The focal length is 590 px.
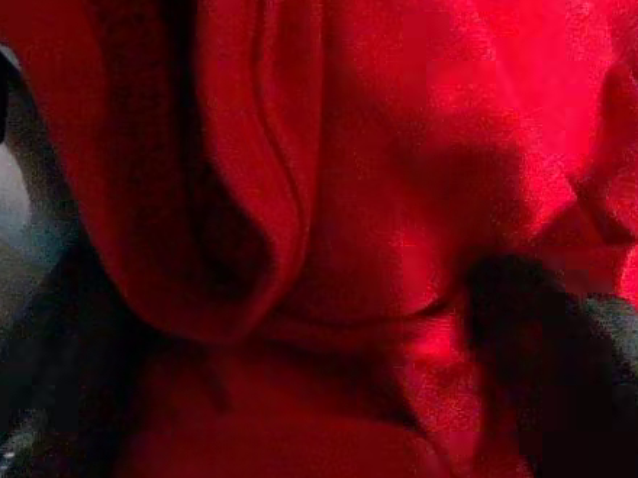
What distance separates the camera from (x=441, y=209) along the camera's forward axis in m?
0.096

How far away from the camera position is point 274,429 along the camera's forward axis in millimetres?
81

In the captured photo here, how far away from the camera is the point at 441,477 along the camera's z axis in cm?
8.2

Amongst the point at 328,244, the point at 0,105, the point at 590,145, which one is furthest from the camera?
the point at 590,145

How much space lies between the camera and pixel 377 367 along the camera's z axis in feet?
0.294

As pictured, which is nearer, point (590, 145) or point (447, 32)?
point (447, 32)

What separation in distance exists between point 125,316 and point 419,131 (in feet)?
0.167

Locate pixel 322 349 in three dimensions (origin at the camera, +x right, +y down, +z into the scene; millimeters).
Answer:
(0, 17, 89)

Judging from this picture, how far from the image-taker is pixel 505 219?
100mm

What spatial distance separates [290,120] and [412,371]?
0.137 feet

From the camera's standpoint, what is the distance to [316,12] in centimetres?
7.6

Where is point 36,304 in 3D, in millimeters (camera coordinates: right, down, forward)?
(-34, 8, 67)

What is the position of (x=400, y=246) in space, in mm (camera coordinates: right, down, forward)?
(12, 1, 92)

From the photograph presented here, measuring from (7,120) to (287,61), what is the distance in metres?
0.035

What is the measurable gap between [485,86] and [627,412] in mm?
51

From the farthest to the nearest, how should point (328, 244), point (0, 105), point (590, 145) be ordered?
point (590, 145), point (328, 244), point (0, 105)

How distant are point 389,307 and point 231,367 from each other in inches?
0.99

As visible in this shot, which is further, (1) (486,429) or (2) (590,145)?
(2) (590,145)

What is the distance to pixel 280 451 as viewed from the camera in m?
0.079

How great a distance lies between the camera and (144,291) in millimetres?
72

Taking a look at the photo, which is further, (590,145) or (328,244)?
(590,145)

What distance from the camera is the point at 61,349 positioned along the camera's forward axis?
0.063m

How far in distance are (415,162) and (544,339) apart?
1.24 inches
